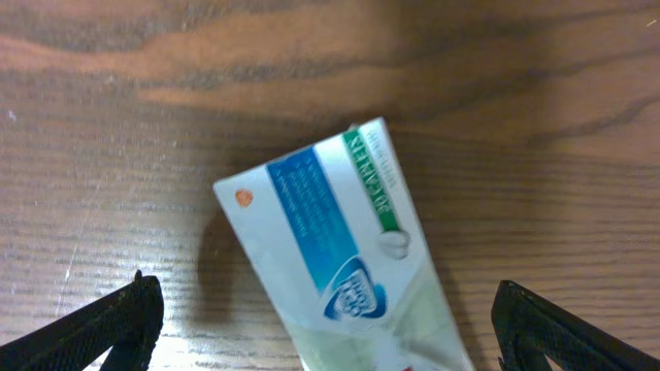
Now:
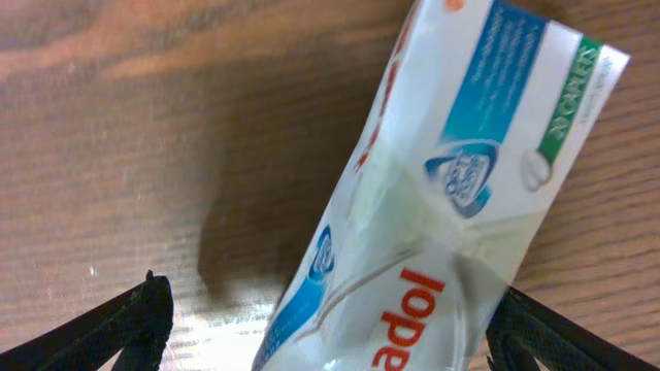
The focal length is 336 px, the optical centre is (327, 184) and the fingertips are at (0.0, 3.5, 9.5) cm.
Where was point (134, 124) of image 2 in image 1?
[156, 146]
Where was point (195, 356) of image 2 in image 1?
out of view
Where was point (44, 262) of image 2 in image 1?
[18, 255]
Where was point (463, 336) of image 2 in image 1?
out of view
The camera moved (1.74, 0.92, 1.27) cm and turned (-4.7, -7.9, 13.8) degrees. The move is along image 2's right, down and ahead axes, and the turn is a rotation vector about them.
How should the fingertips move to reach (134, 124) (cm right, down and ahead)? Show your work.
Same point in image 1: (156, 146)
Lens distortion: small
Corrected for the turn = (156, 146) rotated by (4.7, 7.9, -13.8) degrees = (202, 156)
Parallax in x = 202 - 134 = 68 px
Pixels from centre = 202 - 327 = -125 px
Depth = (focal length * move right - pixels from centre * move ahead) / parallax = (336 * 1.74 - (-125) * 1.27) / 68 = (584.64 - (-158.75)) / 68 = 743.39 / 68 = 10.9 cm
Right of the camera = (x - centre x) * depth / focal length = (134 - 327) * 10.9 / 336 = -6.3 cm
Down from the camera = (y - centre y) * depth / focal length = (124 - 184) * 10.9 / 336 = -1.9 cm
Offset = (right, down, depth) - fingertips = (-6.3, -1.9, 10.9) - (0.0, 3.5, 9.5) = (-6.3, -5.4, 1.4) cm
Would the fingertips close on that exact spot? no
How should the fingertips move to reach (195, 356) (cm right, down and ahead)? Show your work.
Same point in image 1: out of view, so can't triangulate
Depth ~ 11.5 cm
Right of the camera = (x - centre x) * depth / focal length = (195 - 327) * 11.5 / 336 = -4.5 cm
Down from the camera = (y - centre y) * depth / focal length = (356 - 184) * 11.5 / 336 = 5.9 cm
Offset = (right, down, depth) - fingertips = (-4.5, 5.9, 11.5) - (0.0, 3.5, 9.5) = (-4.5, 2.4, 2.0) cm
Would the fingertips close on that exact spot? no
